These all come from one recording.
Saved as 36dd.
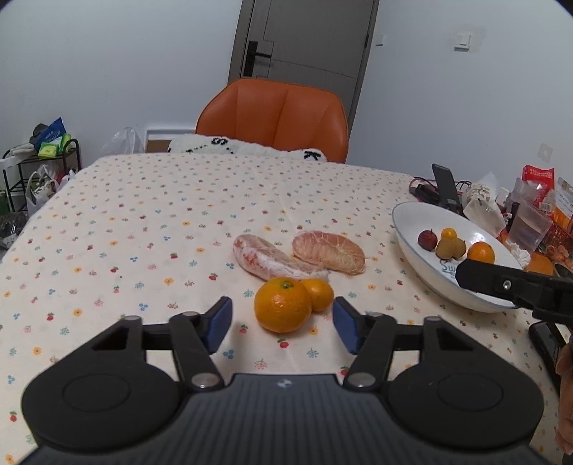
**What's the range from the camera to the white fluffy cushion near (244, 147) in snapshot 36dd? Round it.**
Roughly 29 in

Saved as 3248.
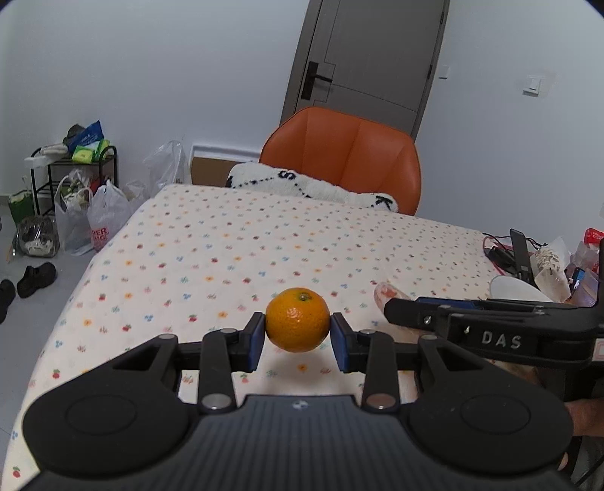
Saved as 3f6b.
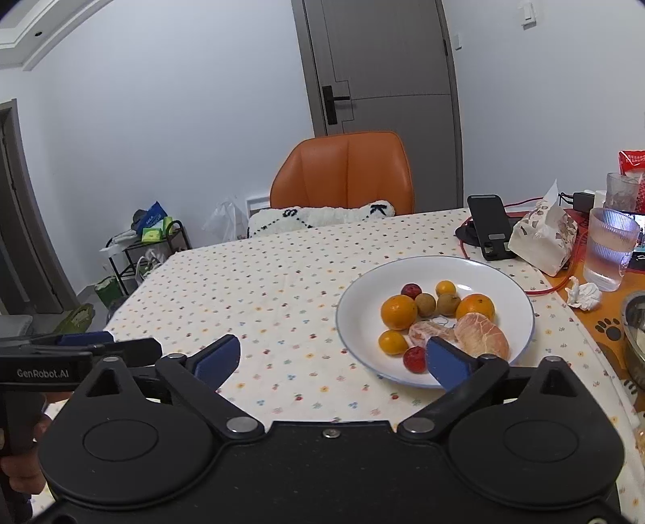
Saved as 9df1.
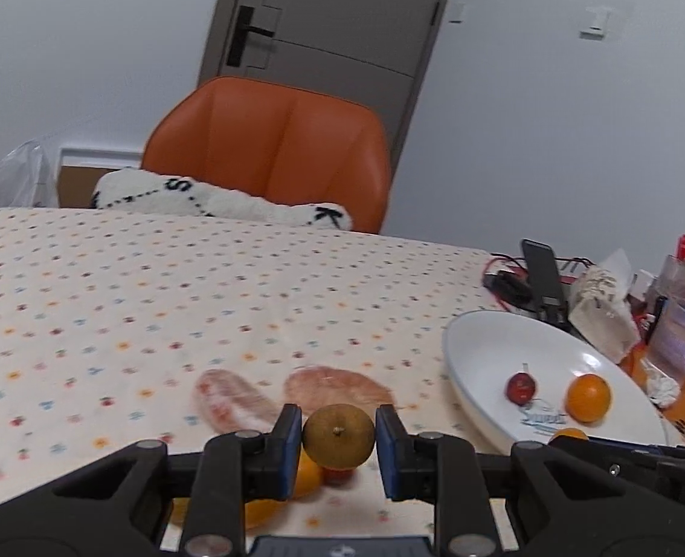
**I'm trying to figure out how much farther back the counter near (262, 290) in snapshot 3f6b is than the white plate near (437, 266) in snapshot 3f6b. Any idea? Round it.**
Roughly 3 in

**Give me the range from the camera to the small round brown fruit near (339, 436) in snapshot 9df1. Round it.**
Roughly 5 in

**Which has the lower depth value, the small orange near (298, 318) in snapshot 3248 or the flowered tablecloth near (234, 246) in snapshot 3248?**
The small orange

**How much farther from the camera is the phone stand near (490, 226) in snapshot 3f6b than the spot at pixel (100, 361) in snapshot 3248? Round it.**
11 in

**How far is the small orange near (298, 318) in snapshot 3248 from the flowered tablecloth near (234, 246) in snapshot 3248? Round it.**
Roughly 8 in

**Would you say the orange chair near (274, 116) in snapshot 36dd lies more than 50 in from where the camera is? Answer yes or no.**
No

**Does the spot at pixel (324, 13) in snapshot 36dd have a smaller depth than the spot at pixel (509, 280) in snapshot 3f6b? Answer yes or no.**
No

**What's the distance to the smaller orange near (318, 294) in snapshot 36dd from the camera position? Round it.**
Roughly 7 in

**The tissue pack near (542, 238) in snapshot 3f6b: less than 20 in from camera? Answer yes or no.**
Yes

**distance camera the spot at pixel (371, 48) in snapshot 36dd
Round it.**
Roughly 55 in

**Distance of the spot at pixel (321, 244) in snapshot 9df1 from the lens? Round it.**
Roughly 21 in

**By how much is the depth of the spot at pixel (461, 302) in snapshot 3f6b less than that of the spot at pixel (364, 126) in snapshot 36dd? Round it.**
51 in

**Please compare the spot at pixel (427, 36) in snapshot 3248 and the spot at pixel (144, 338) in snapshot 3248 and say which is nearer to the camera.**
The spot at pixel (144, 338) in snapshot 3248

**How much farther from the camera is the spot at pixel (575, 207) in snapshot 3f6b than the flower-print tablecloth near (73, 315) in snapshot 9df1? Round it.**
8 in

